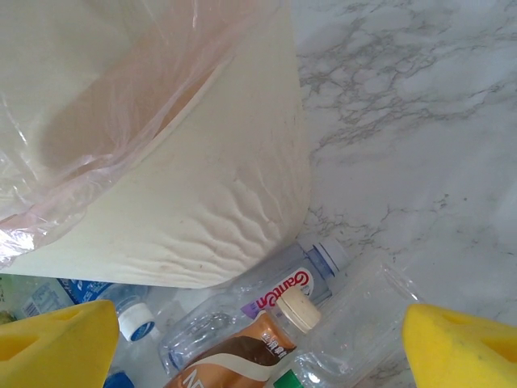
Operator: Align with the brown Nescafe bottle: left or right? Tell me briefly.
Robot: My answer: left.
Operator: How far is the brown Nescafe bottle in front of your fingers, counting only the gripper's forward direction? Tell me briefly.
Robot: Close to 8.0 centimetres.
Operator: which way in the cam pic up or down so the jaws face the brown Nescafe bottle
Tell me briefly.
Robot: Needs to go down.
